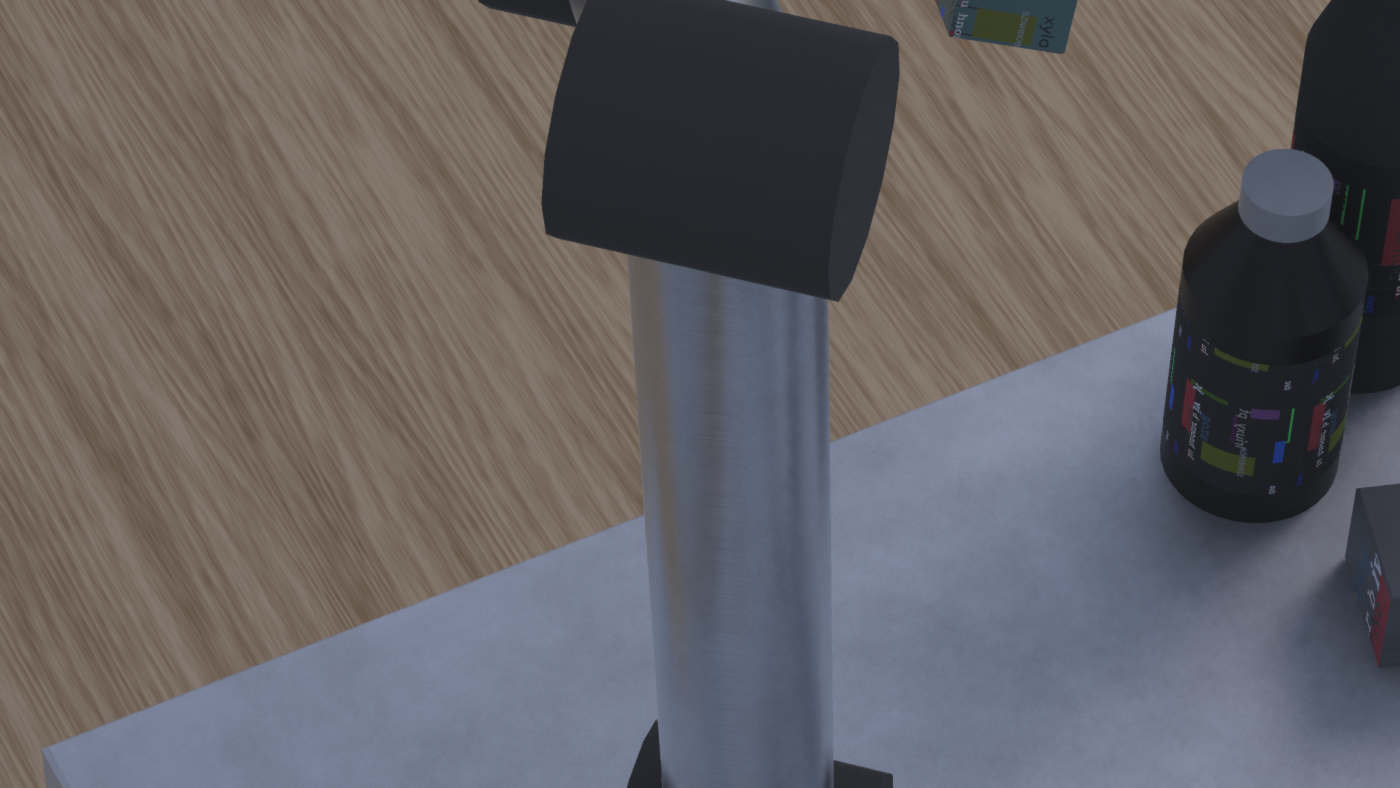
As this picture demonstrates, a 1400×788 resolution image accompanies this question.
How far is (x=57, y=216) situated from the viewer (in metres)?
3.05

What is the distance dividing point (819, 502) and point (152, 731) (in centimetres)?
42.1

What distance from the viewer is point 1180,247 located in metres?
3.05

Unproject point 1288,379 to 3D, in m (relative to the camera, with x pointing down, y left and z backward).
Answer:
(-0.005, -0.195, -1.808)

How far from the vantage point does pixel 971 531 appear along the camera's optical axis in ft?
6.11

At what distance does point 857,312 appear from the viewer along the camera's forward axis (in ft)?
9.88

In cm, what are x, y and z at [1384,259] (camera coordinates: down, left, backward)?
(-4.6, -23.2, -185.1)

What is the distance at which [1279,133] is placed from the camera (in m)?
3.10

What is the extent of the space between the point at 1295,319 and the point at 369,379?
1241mm

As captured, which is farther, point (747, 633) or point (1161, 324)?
point (1161, 324)

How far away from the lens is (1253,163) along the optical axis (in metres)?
1.79

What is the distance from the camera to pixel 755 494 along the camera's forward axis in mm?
1418

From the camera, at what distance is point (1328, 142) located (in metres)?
1.82

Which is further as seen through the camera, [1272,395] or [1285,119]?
[1285,119]

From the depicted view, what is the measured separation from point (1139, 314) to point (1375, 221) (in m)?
1.18

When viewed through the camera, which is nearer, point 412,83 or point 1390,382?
point 1390,382

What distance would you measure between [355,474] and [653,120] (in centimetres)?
164.7

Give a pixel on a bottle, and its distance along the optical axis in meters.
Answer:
[1264, 346], 1.796 meters
